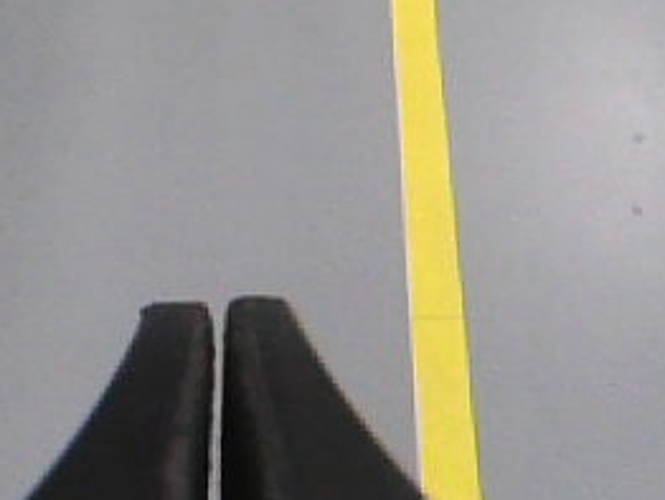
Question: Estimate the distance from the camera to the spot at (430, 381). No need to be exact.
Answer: 127 centimeters

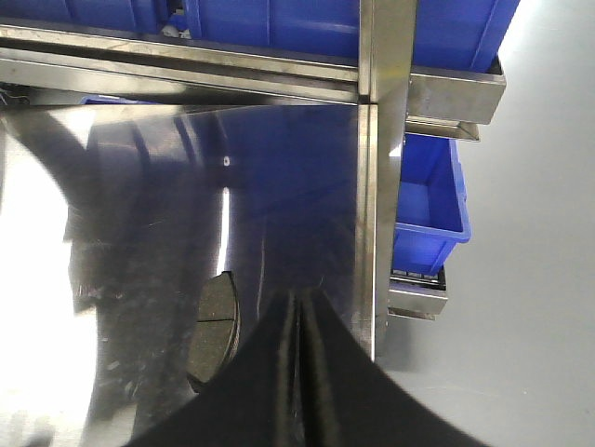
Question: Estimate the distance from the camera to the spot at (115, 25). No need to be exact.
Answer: 69 centimeters

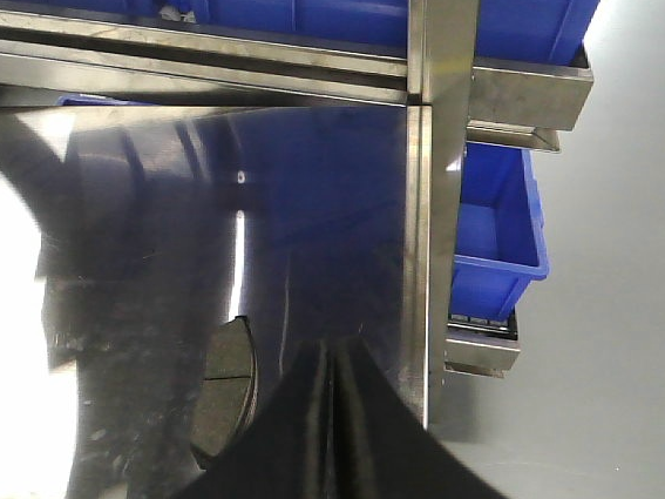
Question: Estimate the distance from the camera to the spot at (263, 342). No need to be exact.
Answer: 43 centimeters

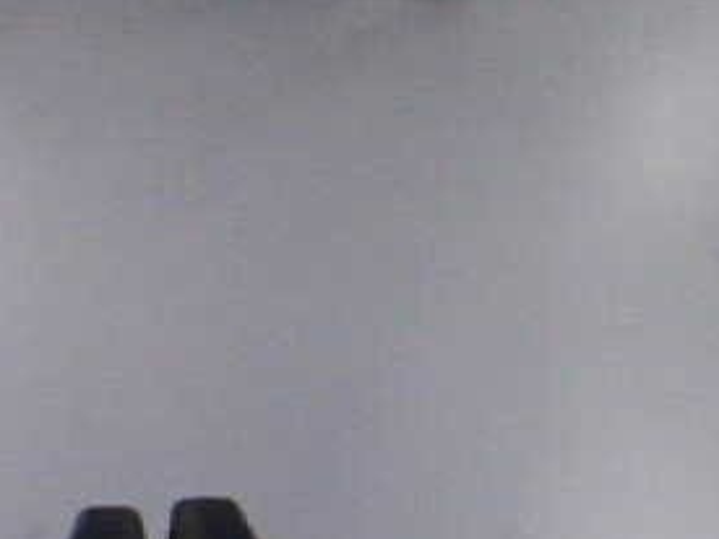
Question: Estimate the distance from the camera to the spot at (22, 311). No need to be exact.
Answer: 137 centimeters

